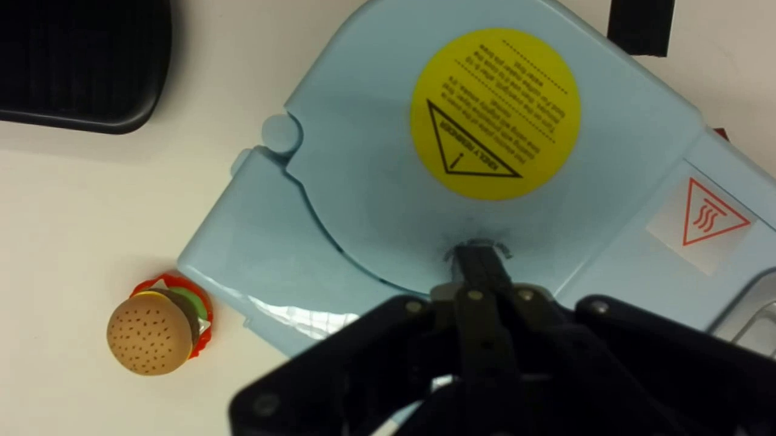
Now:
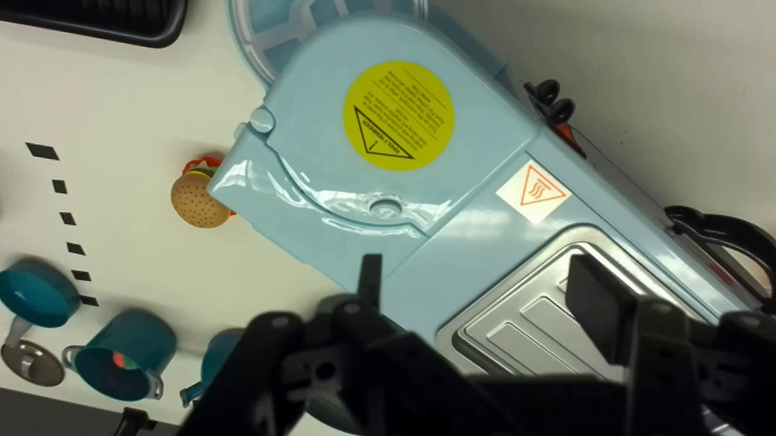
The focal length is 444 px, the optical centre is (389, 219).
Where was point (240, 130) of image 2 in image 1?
[243, 158]
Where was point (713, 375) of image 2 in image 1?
on the gripper
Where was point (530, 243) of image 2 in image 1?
[708, 307]
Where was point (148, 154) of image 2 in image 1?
[84, 279]
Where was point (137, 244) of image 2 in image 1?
[45, 417]
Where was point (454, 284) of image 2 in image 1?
hidden
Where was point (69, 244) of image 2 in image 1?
out of view
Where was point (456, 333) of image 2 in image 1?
out of view
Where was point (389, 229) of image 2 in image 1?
hidden
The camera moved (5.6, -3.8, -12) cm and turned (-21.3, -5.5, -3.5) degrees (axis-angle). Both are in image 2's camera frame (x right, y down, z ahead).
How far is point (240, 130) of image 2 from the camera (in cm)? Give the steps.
Same point in image 1: (243, 158)
Lens distortion: small
Without the rotation = (243, 158) rotated by (21.3, 5.5, 3.5) degrees = (283, -33)
Shift in y = -33 − 130 = -163 px
Pixels from centre = -33 − 219 = -252 px
Depth = (focal length × move down − pixels from centre × move ahead) ÷ shift = (444 × (-3.8) − (-252) × (-12)) ÷ (-163) = (-1687.2 − 3024) ÷ (-163) = -4711.2 ÷ (-163) = 28.9 cm
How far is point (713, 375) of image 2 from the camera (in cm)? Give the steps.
Same point in image 1: it moves with the camera, so can't triangulate
Depth by eye ≈ 11.4 cm
